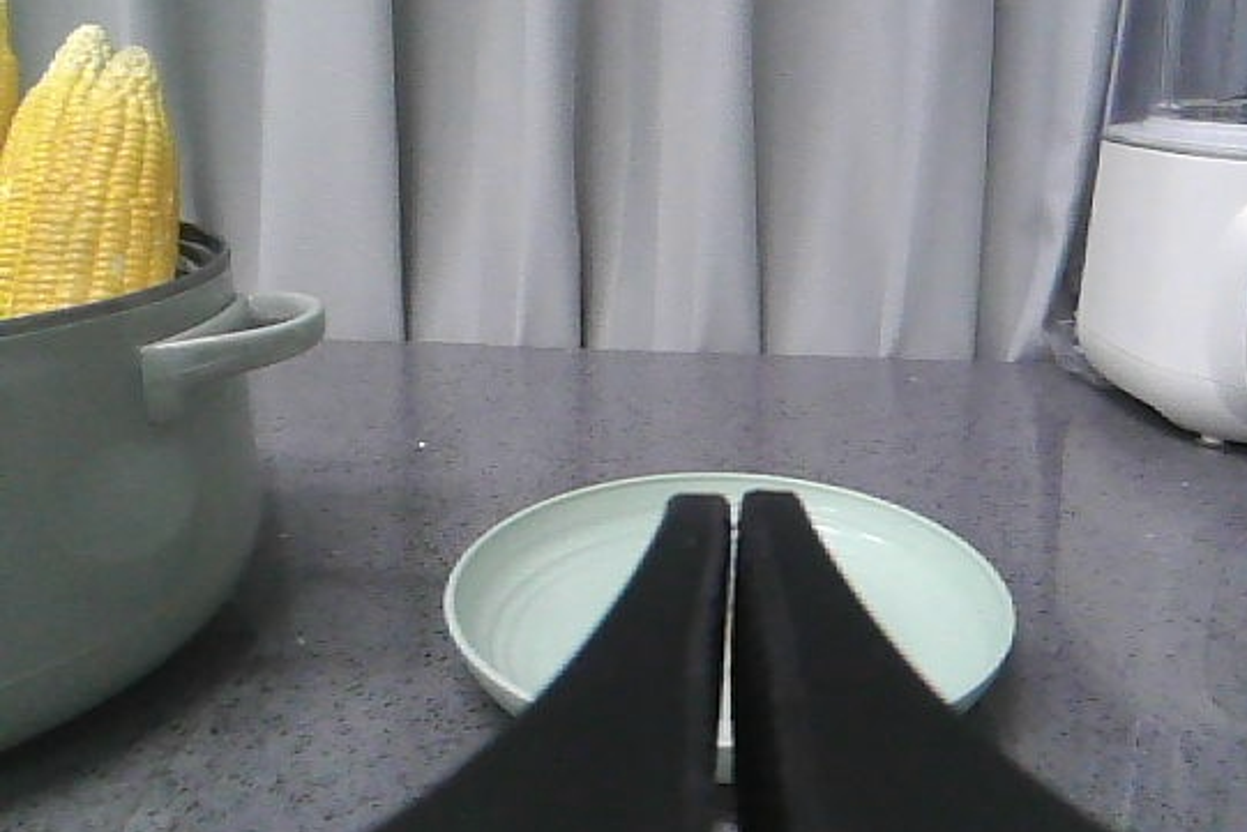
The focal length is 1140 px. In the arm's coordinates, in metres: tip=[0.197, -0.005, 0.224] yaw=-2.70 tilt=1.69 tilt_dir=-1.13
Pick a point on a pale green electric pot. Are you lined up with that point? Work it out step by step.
Pale green electric pot: at (130, 489)
Where the gripper would land if lowered straight down: below the image
Offset right in the image ≈ -0.173 m
Offset up in the image ≈ 0.207 m
Image right, in the arm's axes = (cos(yaw), sin(yaw)) = (cos(-2.70), sin(-2.70)) = (-0.904, -0.427)
Image up, in the arm's axes = (-sin(yaw), cos(yaw)) = (0.427, -0.904)
Move = offset right × image right + offset up × image up = -0.173 × (-0.904, -0.427) + 0.207 × (0.427, -0.904) = (0.245, -0.113) m
New position = tip + move = (0.197, -0.005) + (0.245, -0.113) = (0.442, -0.118) m
Distance to move = √(0.245² + (-0.113)²) = 0.270 m
Lined up (within 0.02 m)? 0.270 ≥ 0.02, so no
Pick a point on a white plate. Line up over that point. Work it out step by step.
White plate: at (540, 579)
Where the gripper would land if lowered straight down: below the image
Offset right in the image ≈ -0.067 m
Offset up in the image ≈ 0.288 m
Image right, in the arm's axes = (cos(yaw), sin(yaw)) = (cos(-2.70), sin(-2.70)) = (-0.904, -0.427)
Image up, in the arm's axes = (-sin(yaw), cos(yaw)) = (0.427, -0.904)
Move = offset right × image right + offset up × image up = -0.067 × (-0.904, -0.427) + 0.288 × (0.427, -0.904) = (0.184, -0.232) m
New position = tip + move = (0.197, -0.005) + (0.184, -0.232) = (0.381, -0.237) m
Distance to move = √(0.184² + (-0.232)²) = 0.296 m
Lined up to begin with (within 0.02 m)? 0.296 ≥ 0.02, so no
